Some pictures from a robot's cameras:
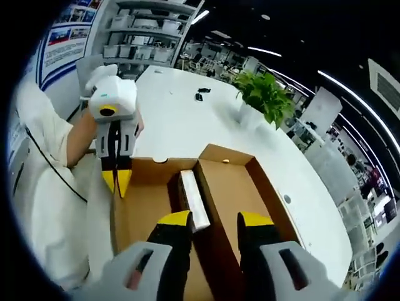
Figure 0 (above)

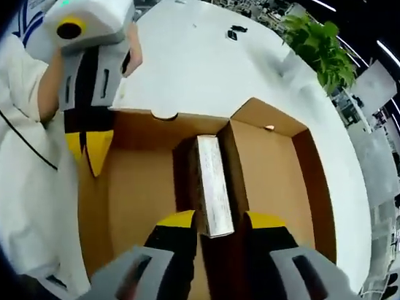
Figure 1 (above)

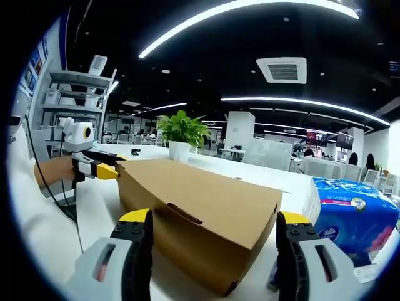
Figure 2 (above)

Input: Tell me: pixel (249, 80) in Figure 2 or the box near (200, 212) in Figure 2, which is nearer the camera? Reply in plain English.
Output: Depth-wise, of pixel (249, 80) in Figure 2 and the box near (200, 212) in Figure 2, the nearer is the box near (200, 212) in Figure 2.
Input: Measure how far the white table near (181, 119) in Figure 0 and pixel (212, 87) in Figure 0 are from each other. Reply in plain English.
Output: A straight line from the white table near (181, 119) in Figure 0 to pixel (212, 87) in Figure 0 would be 78.3cm long.
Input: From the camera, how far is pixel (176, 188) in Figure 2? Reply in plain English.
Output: The distance from the camera to pixel (176, 188) in Figure 2 is 14.2cm.
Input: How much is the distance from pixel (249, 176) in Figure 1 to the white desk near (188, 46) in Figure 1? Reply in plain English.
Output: Taking depth into account, pixel (249, 176) in Figure 1 and the white desk near (188, 46) in Figure 1 are 43.1cm apart.
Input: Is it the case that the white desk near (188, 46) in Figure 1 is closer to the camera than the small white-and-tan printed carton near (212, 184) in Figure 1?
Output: No
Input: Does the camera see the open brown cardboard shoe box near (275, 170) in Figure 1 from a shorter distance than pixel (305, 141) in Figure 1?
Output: Yes
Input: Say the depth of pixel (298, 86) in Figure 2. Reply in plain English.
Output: The depth at pixel (298, 86) in Figure 2 is 242.6cm.
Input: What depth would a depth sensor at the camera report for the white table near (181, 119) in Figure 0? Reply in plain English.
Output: The range from the camera to the white table near (181, 119) in Figure 0 is 52.7cm.
